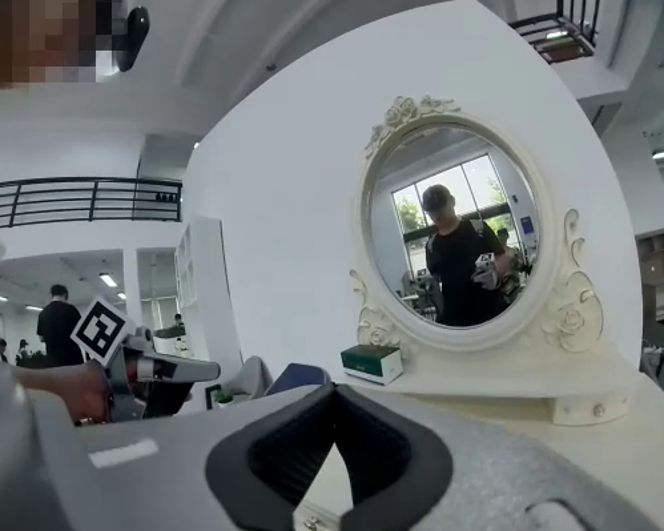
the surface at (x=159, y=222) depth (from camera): 255 centimeters
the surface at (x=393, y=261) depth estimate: 58 centimeters
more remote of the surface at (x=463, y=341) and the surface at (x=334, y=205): the surface at (x=334, y=205)
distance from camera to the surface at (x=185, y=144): 336 centimeters
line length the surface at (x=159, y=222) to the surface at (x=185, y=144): 203 centimeters
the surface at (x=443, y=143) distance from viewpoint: 47 centimeters
